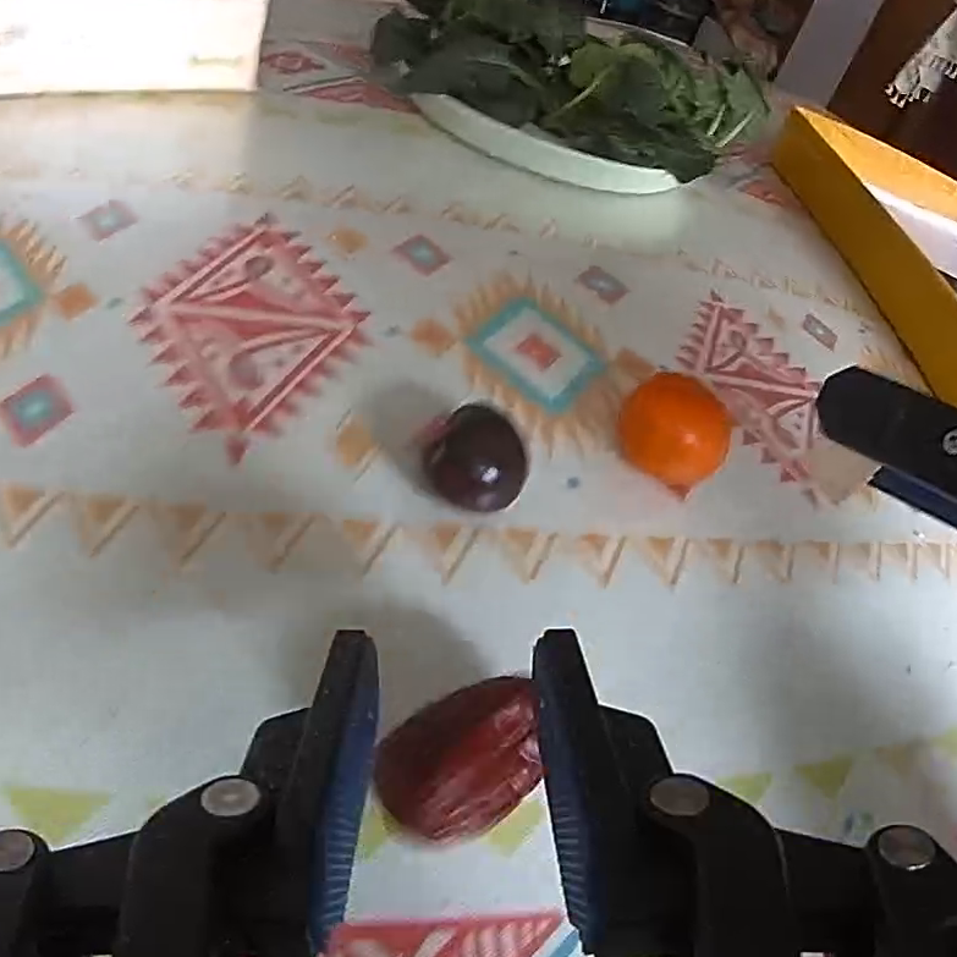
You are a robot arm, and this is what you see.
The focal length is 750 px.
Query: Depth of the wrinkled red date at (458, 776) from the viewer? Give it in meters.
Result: About 0.130 metres.
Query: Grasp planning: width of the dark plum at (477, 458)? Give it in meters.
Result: About 0.026 metres.
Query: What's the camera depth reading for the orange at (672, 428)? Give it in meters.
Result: About 0.205 metres.
